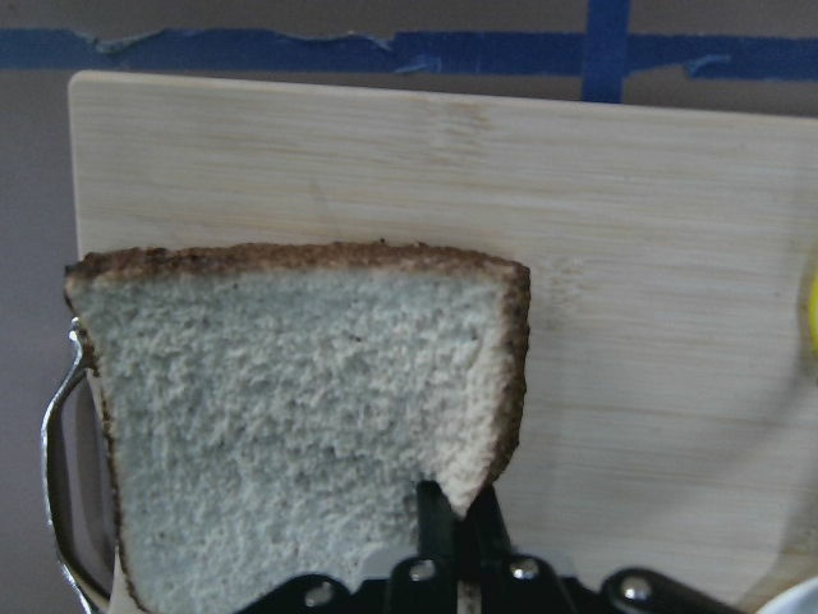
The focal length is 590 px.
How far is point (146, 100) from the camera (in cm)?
15.0
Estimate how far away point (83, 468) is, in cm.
19.1
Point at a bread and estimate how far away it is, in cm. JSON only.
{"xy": [288, 384], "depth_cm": 13.8}
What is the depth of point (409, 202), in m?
0.151
